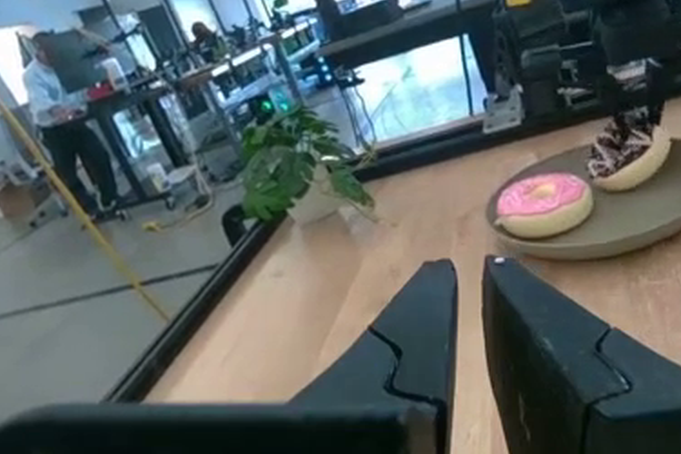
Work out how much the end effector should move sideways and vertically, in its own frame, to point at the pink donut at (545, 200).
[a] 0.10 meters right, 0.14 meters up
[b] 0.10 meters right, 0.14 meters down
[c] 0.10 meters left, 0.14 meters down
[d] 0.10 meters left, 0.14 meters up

b

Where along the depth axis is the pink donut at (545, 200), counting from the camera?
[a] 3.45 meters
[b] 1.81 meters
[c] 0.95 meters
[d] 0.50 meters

d

